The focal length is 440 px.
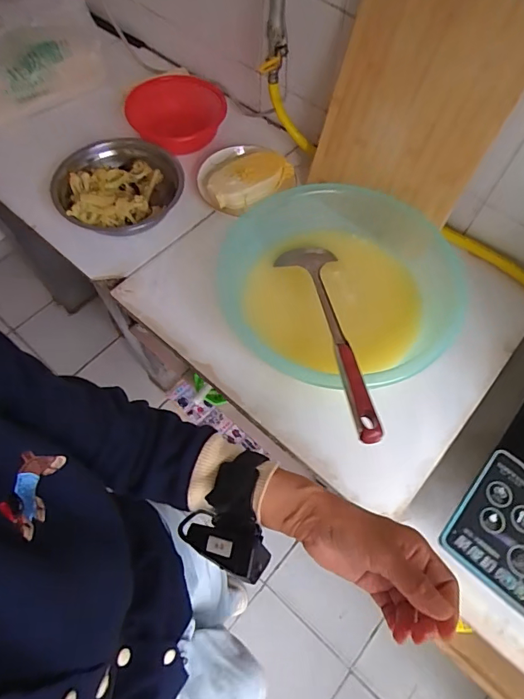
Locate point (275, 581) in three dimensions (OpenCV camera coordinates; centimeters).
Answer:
(3.7, 65.7, 124.8)

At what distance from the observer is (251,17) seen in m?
0.813

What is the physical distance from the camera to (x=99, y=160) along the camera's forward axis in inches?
28.97

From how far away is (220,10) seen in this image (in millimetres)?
830

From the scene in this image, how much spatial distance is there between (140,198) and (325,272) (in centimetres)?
32.3

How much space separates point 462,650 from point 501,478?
1.992 feet

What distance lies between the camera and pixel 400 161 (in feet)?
2.180

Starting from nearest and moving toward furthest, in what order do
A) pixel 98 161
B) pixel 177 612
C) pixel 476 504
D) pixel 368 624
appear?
pixel 177 612
pixel 476 504
pixel 98 161
pixel 368 624

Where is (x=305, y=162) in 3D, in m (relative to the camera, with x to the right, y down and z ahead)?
(0.083, -0.354, 0.836)

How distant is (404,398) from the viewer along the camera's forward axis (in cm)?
61.8

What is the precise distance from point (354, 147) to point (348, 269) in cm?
19.8

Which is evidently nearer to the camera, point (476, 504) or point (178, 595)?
point (178, 595)

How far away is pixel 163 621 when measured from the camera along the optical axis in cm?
42.5

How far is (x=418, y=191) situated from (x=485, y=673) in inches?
37.10

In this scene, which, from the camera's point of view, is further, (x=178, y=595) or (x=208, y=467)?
(x=178, y=595)

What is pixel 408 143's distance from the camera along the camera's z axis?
636 millimetres

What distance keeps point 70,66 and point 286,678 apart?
4.862 ft

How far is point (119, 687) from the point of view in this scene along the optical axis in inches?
15.18

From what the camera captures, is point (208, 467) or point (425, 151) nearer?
point (208, 467)

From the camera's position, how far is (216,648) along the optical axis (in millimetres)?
713

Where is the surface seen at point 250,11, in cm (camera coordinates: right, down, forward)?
(-2.1, -61.4, 80.2)

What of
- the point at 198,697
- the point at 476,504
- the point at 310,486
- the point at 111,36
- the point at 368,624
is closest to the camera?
the point at 310,486

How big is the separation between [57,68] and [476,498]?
3.215 ft
